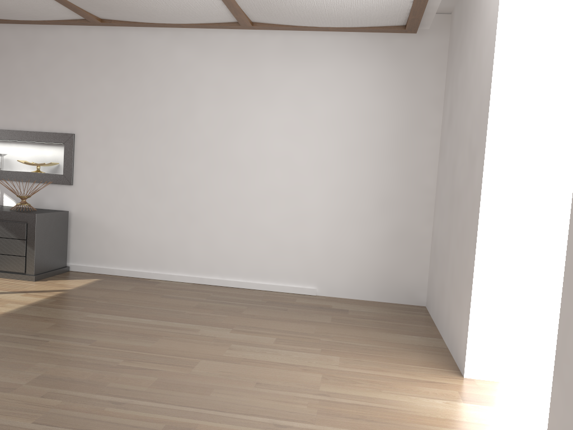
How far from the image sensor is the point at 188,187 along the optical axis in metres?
4.78

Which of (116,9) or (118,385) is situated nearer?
(118,385)

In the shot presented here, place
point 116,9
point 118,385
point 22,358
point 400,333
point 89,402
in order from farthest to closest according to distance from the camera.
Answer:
1. point 116,9
2. point 400,333
3. point 22,358
4. point 118,385
5. point 89,402

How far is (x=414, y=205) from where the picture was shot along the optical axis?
4.47 m

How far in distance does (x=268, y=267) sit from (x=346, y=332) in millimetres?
1344

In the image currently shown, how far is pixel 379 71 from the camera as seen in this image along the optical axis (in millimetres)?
4450

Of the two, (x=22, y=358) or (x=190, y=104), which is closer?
(x=22, y=358)

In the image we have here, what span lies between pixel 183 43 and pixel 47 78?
56.5 inches

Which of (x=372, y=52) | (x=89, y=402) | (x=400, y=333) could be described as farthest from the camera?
(x=372, y=52)

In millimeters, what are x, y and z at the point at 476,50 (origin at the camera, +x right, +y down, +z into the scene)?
(1217, -1056, 3179)

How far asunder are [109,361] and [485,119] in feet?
8.12

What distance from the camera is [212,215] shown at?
4.76 metres

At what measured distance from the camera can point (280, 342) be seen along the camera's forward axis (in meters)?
3.21

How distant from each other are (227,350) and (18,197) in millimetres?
3286

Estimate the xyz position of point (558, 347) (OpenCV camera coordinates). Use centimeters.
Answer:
(87, 42, 159)

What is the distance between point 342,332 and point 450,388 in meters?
1.00

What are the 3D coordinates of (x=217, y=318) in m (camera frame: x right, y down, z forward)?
(-0.51, 0.77, 3.66)

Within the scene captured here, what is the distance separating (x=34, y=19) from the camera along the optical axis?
4.56m

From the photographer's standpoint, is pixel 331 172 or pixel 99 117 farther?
pixel 99 117

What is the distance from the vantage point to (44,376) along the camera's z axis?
2.46m

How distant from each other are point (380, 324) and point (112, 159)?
2.99 meters

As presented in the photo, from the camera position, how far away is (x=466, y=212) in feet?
10.2

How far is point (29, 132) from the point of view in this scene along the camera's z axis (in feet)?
16.3
